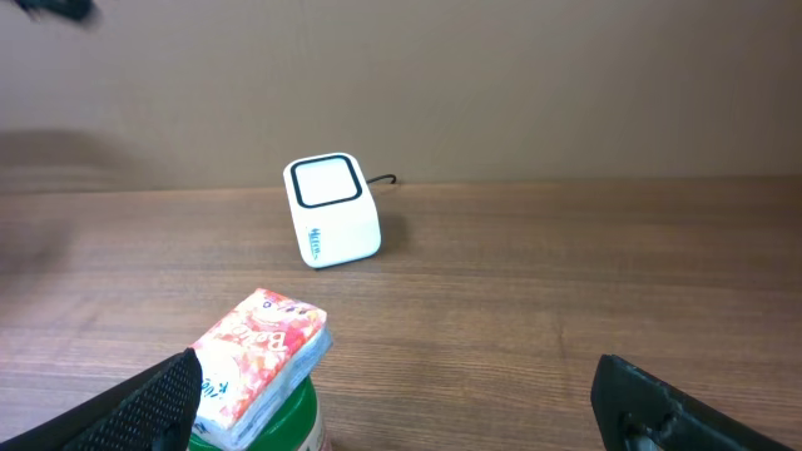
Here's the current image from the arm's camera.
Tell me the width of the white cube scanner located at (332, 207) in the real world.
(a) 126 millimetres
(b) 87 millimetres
b

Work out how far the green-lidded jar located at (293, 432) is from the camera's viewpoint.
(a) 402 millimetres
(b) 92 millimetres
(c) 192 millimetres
c

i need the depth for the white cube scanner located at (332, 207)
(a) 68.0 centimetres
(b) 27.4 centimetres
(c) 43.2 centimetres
c

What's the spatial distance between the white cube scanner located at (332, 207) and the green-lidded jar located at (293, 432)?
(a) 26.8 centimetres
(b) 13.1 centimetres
a

